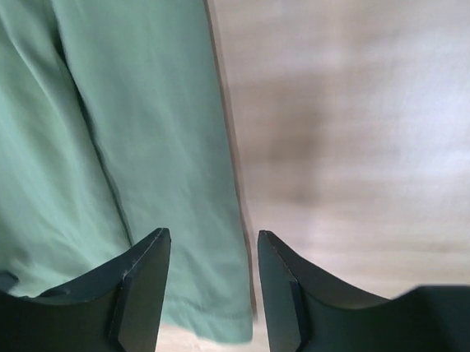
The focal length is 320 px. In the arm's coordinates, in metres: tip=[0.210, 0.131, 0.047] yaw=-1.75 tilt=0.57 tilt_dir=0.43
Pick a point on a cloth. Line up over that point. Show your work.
Cloth: at (90, 144)
Going straight down, the gripper lands at: (233, 206)
Error right in the image ~ -0.089 m
Error up in the image ~ 0.028 m
Image right, in the arm's axes = (cos(yaw), sin(yaw)) = (cos(-1.75), sin(-1.75)) = (-0.178, -0.984)
Image up, in the arm's axes = (-sin(yaw), cos(yaw)) = (0.984, -0.178)
Move = error right * image right + error up * image up = -0.089 * (-0.178, -0.984) + 0.028 * (0.984, -0.178) = (0.043, 0.083) m
Target = tip + move = (0.210, 0.131) + (0.043, 0.083) = (0.253, 0.214) m
Distance to move = sqrt(0.043**2 + 0.083**2) = 0.093 m
Lined up to begin with (within 0.02 m)? 0.093 >= 0.02, so no
